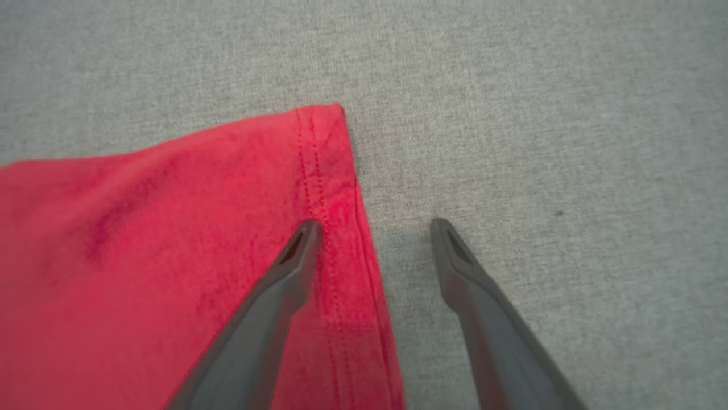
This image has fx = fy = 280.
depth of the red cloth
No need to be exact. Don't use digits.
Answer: ten centimetres
